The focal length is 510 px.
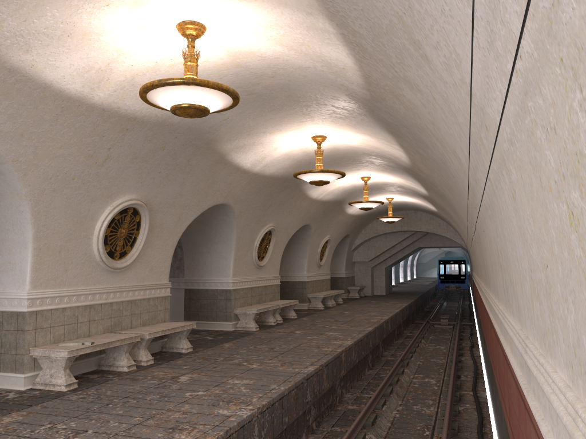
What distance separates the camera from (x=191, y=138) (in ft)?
26.4

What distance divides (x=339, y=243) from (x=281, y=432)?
55.3ft

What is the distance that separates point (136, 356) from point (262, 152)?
4.41 metres

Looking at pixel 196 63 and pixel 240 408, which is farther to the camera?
pixel 240 408

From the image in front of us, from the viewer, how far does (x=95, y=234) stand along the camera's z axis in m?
7.51

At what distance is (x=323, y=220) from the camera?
1759cm

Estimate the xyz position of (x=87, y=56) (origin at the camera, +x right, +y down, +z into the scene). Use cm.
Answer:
(-217, -172, 535)

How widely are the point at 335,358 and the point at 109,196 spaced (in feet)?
15.1

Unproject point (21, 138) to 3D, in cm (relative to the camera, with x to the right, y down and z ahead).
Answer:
(-306, -91, 572)

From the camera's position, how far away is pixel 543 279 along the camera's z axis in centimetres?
156

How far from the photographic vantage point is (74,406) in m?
5.61

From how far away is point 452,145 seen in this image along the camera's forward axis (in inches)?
162

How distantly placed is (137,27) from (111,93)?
1.22 m

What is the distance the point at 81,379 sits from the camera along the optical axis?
273 inches

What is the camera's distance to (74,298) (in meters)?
7.25

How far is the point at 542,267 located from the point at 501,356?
10.2 ft

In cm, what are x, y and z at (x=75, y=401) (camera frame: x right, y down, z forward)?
(-250, 209, 582)

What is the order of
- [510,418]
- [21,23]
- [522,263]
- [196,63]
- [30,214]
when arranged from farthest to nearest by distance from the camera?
[30,214], [196,63], [21,23], [510,418], [522,263]

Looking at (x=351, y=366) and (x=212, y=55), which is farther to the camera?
(x=351, y=366)

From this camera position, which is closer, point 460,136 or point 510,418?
point 460,136

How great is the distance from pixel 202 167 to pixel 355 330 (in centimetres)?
556

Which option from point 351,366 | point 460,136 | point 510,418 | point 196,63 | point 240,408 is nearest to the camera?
point 460,136

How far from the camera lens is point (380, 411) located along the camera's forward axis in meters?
8.89
